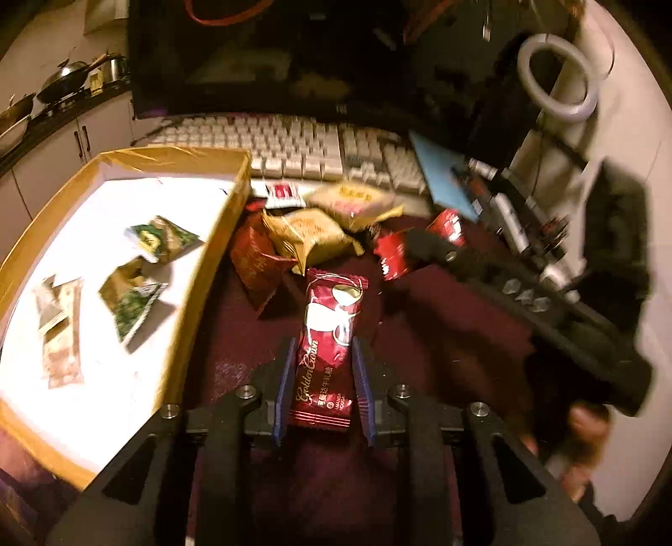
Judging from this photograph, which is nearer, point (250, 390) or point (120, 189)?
point (250, 390)

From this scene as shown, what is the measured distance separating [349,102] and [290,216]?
24.3cm

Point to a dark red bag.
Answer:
[252, 261]

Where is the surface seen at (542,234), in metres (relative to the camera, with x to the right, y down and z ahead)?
(0.322, -0.061, 0.279)

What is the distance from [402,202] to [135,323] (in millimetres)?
321

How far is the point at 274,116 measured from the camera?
350 mm

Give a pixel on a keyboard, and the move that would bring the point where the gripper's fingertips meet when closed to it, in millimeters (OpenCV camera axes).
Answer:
[303, 143], offset (-30, -218, 196)

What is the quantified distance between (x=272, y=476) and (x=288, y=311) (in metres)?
0.122

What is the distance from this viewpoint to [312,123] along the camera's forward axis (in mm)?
357

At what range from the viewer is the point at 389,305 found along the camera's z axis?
22.0 cm

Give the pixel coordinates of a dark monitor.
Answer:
(294, 55)

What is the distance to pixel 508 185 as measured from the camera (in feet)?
1.039

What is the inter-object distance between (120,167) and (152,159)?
5.6 centimetres

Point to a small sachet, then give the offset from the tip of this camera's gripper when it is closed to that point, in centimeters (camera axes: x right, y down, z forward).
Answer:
(284, 193), offset (-4.4, -12.3, 13.9)

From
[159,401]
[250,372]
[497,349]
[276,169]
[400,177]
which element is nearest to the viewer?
[159,401]

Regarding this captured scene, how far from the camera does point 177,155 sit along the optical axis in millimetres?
244

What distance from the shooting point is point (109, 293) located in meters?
0.143

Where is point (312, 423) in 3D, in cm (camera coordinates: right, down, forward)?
(-0.6, 6.7, 10.4)

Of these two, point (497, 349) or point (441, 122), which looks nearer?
point (497, 349)

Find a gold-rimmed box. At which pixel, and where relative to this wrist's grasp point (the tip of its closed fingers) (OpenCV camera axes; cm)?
(202, 269), offset (-8.2, -3.9, 3.1)

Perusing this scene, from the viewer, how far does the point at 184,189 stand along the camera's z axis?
264 millimetres

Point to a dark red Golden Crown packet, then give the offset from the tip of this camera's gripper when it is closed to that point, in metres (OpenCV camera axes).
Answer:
[332, 311], offset (0.004, -0.016, 0.005)

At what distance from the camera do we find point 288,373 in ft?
0.300
